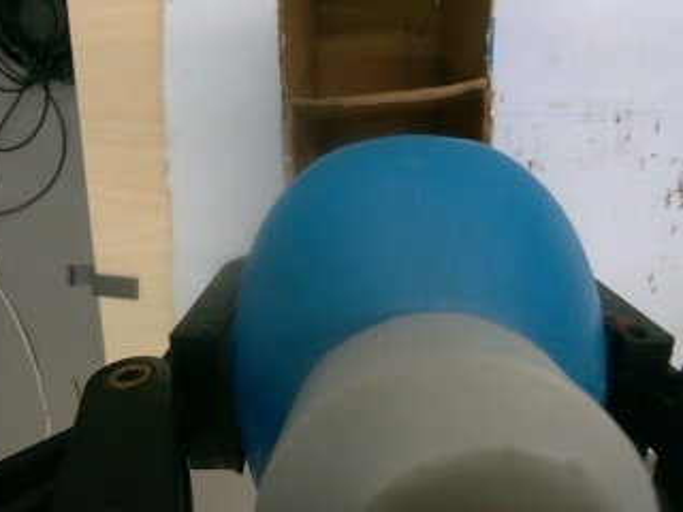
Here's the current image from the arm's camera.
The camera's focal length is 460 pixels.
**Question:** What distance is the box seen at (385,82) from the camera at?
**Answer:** Approximately 14.7 inches

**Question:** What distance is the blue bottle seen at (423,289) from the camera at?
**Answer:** Approximately 2.8 inches

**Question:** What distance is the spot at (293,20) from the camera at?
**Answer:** Approximately 9.8 inches

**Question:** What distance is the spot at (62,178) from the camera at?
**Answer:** Approximately 42.7 inches

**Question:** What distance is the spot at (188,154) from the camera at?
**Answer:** Approximately 16.2 inches

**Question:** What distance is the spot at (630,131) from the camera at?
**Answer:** Approximately 14.6 inches

